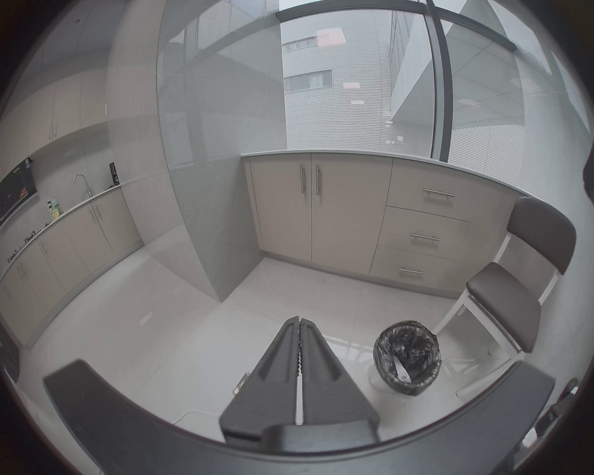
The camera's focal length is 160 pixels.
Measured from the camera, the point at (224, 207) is 806 mm away.
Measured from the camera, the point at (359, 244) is 842 mm away.
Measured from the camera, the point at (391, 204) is 665 mm away.
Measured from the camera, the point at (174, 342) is 643 mm away.
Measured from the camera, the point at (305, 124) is 1108 mm away.
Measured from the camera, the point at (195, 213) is 649 mm away.
